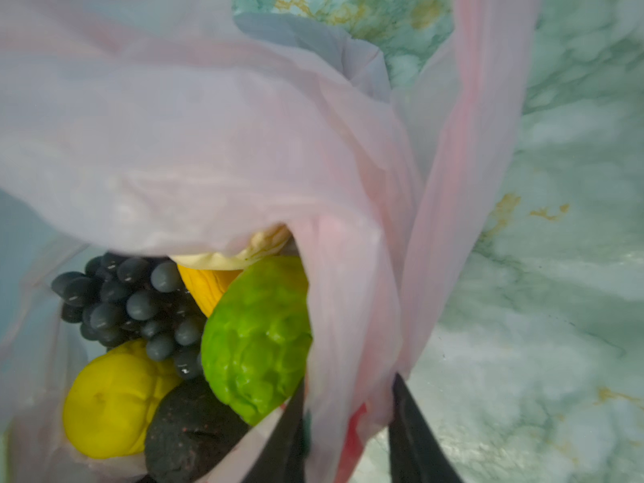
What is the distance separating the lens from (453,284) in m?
0.128

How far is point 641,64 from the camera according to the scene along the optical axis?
0.090 metres

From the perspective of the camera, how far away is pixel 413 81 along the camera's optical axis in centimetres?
13.6

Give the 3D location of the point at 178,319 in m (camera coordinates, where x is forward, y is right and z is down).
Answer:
(0.175, -0.086, 0.044)

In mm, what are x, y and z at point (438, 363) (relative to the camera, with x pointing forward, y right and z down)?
(134, 60, 59)

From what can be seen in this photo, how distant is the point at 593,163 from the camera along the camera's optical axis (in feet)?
0.324

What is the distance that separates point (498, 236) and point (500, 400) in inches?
2.84

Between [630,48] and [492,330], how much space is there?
0.122 meters

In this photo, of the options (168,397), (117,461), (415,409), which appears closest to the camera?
(415,409)

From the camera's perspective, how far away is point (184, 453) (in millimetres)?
144

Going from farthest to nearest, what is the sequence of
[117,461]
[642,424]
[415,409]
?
[117,461]
[642,424]
[415,409]

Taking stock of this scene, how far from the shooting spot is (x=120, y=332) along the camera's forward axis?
17.8cm

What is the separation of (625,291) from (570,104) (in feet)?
0.247

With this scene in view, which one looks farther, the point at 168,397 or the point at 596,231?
the point at 168,397

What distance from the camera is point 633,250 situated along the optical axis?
0.093m

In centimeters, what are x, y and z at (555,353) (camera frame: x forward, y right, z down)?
(10.8, 10.1, 4.6)

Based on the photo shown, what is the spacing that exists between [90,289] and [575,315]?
262 mm

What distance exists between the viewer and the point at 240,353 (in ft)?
0.312

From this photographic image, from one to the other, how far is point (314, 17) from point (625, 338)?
0.729ft

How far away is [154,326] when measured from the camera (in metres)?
0.173

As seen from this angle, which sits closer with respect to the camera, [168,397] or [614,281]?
[614,281]

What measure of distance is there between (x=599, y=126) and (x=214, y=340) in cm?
17.0
